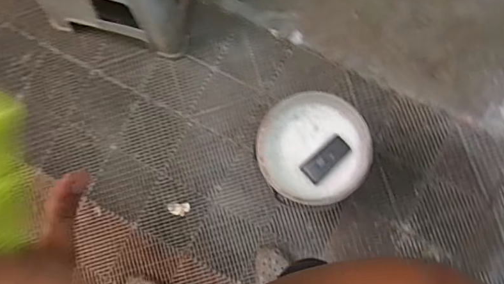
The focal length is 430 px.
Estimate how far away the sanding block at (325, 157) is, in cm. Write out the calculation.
Endpoints: (306, 177), (345, 141)
True size ~ 15.0 cm
Apparent size = sqrt((345 - 306)**2 + (177 - 141)**2) = 53 px
Depth = focal length * true size / apparent size = 430 * 15.0 / 53 = 121.7 cm
